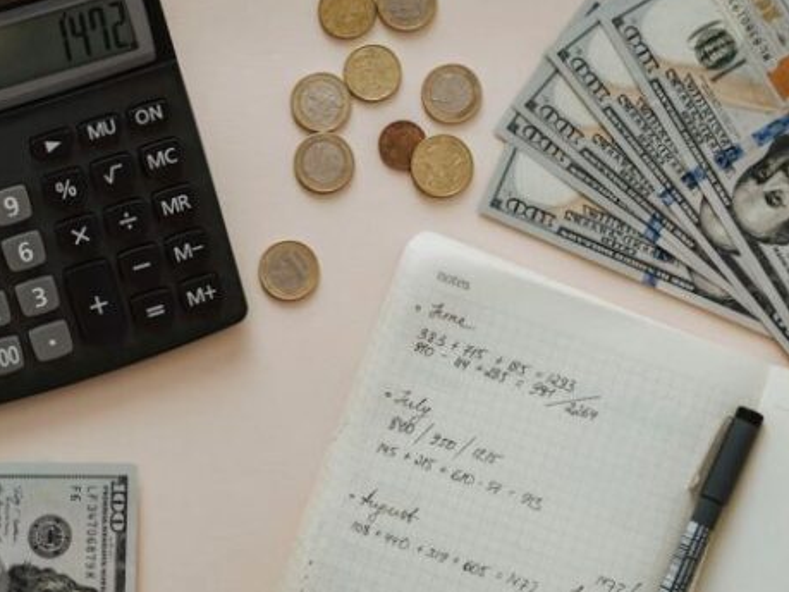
Query: I need the width of the plus key at (97,302).
Result: 1.8 cm
Query: Along whichever side is longest, how long is the pen clip?
1. 11.1 cm 2. 6.1 cm 3. 3.3 cm
Result: 3. 3.3 cm
Query: Can I get the width of the pen clip?
Result: 0.4 cm
Query: Work out how far the pen clip at (709,456) is from the plus key at (97,302).
1. 40.2 cm 2. 67.4 cm 3. 24.0 cm
Result: 3. 24.0 cm
